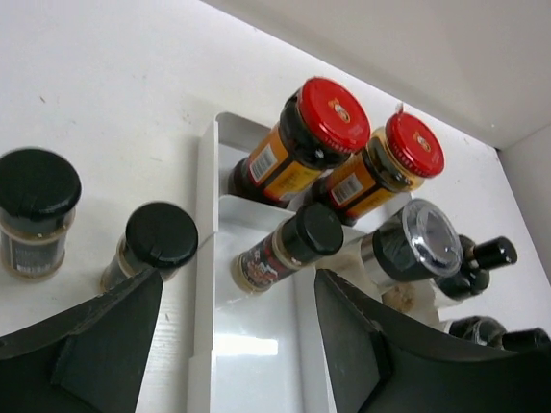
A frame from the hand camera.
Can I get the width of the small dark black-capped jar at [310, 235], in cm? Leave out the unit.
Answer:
3.4
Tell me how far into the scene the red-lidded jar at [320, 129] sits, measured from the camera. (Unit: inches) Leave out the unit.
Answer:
10.4
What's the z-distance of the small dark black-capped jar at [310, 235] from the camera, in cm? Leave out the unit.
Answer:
25.2
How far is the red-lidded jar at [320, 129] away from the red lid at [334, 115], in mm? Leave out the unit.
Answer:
21
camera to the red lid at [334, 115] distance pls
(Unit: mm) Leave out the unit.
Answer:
276
